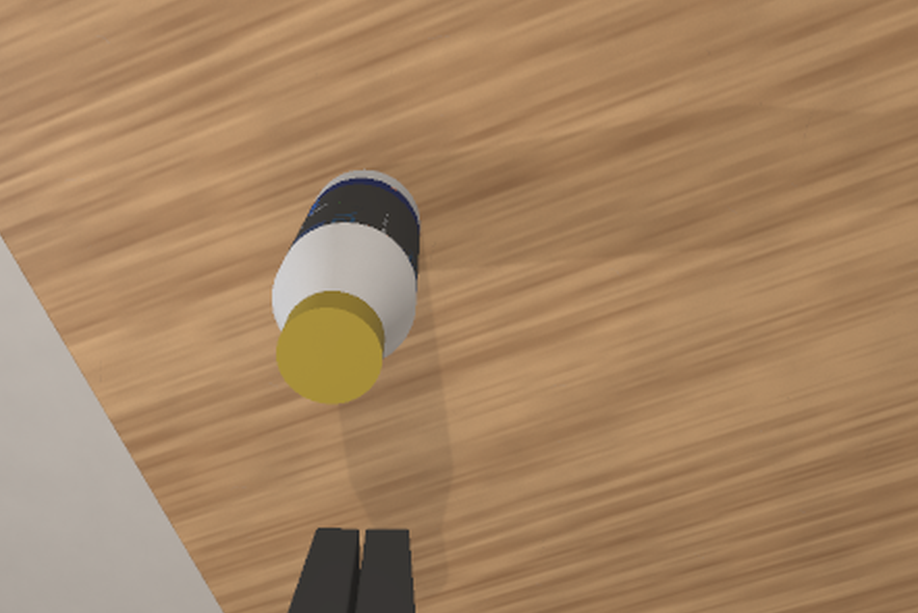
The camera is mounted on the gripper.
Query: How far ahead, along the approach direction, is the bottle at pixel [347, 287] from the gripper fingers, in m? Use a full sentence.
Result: The approach-axis offset between the TCP and the bottle at pixel [347, 287] is 0.131 m.
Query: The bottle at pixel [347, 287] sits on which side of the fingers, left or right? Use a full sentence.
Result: Compared with the jaws, the bottle at pixel [347, 287] is off to the left.
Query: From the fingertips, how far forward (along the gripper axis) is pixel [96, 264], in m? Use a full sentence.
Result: Looking down the gripper's axis, the fingertips are behind pixel [96, 264] by 0.248 m.
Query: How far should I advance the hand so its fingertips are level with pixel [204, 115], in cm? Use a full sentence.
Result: Looking down the gripper's axis, the fingertips are behind pixel [204, 115] by 24.6 cm.
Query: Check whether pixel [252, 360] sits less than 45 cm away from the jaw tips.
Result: Yes
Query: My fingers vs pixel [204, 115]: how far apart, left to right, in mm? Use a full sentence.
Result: The left-right offset of pixel [204, 115] with respect to the end effector is 84 mm to the left.
